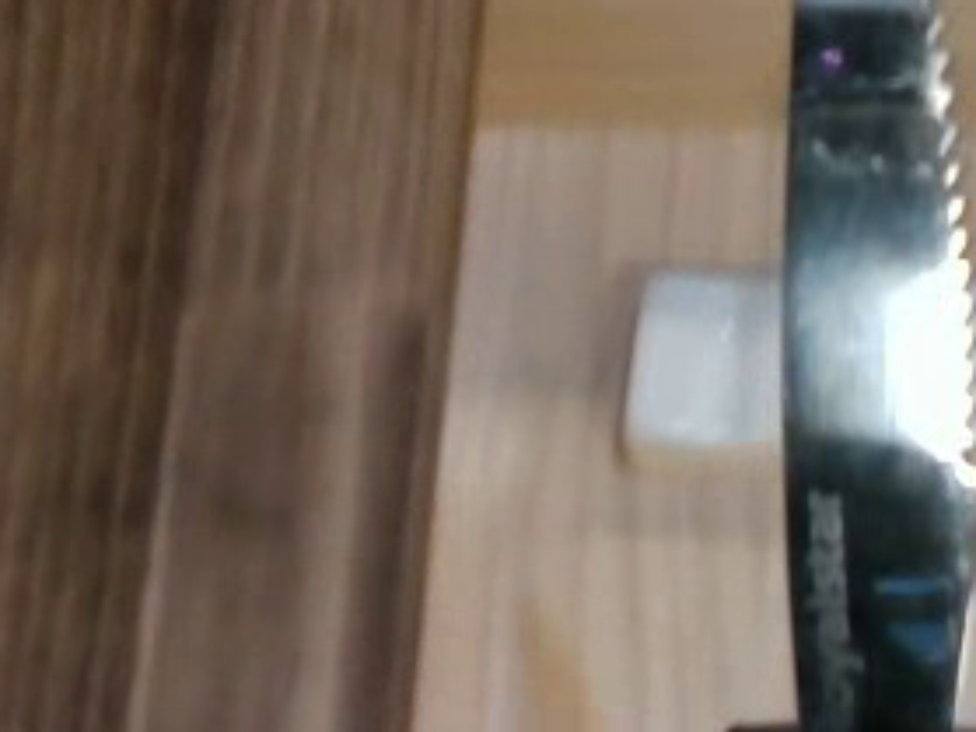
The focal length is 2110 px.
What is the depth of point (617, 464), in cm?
48.9
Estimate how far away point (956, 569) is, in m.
0.17
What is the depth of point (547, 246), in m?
0.51
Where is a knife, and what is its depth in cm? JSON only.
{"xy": [883, 481], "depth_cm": 16.9}
